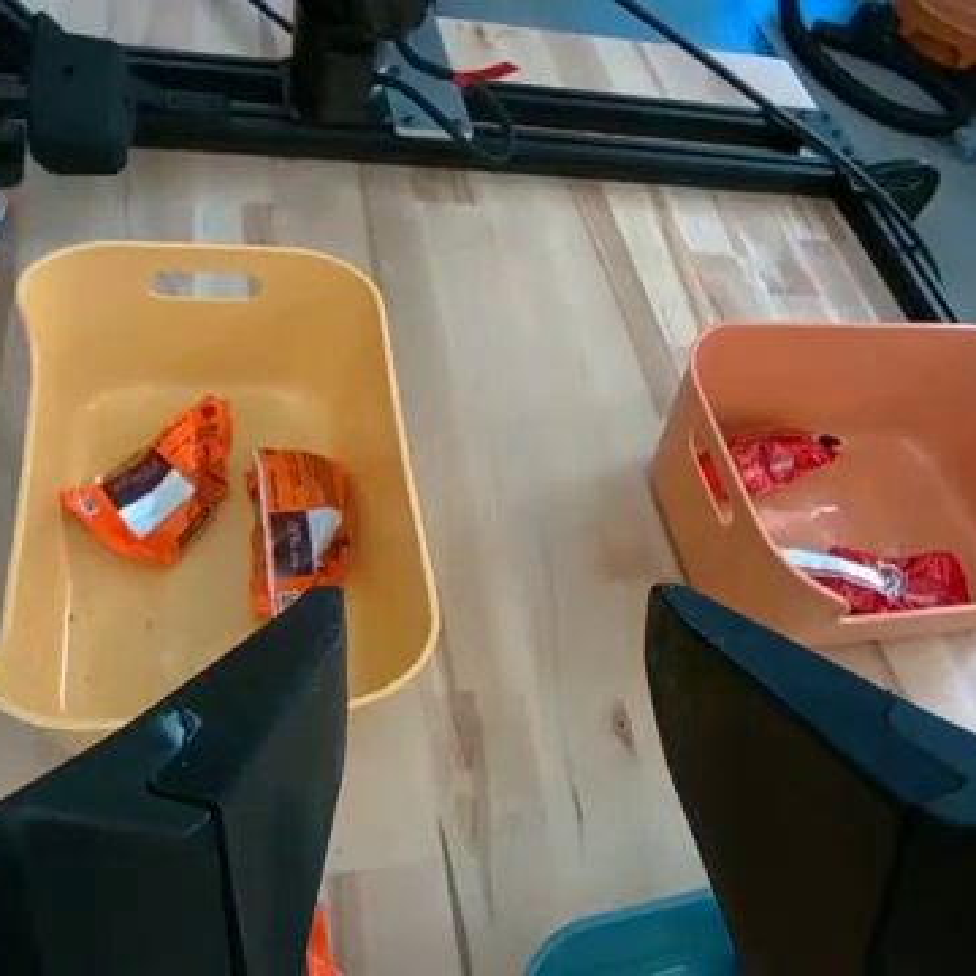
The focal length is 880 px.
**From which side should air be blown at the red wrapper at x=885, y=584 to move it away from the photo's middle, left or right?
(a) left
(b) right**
(a)

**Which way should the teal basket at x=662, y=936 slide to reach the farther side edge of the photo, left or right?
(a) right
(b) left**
(b)

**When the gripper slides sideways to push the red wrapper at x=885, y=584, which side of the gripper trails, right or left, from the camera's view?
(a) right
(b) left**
(b)

